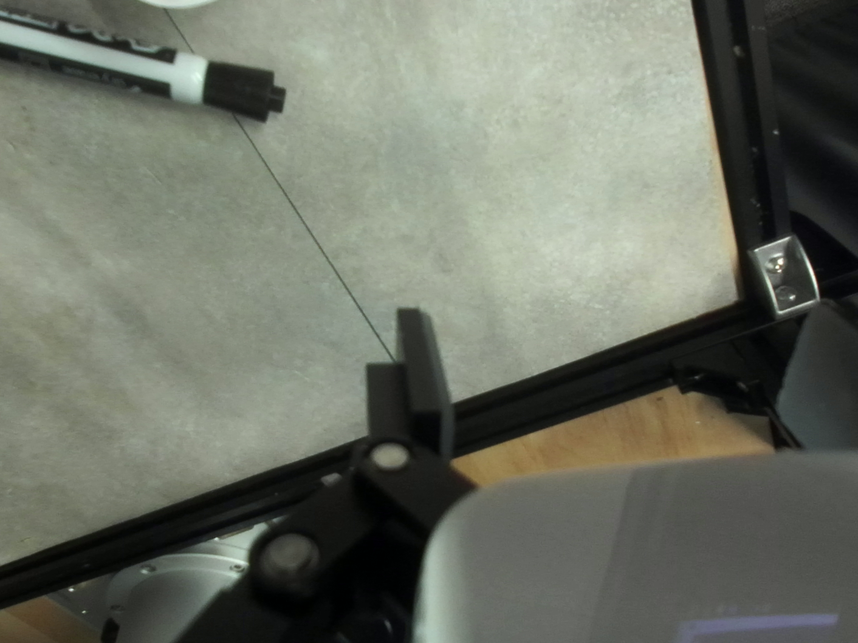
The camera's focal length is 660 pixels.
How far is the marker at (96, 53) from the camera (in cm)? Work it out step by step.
True size ≈ 1.5 cm
Edge pixels: (90, 80), (102, 32)
Size in pixels = √((102 − 90)² + (80 − 32)²) = 49 px
Depth = focal length × true size / size in pixels = 660 × 1.5 / 49 = 20.2 cm
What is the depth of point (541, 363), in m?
0.315
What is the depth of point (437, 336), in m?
0.303
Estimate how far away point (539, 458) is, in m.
0.361
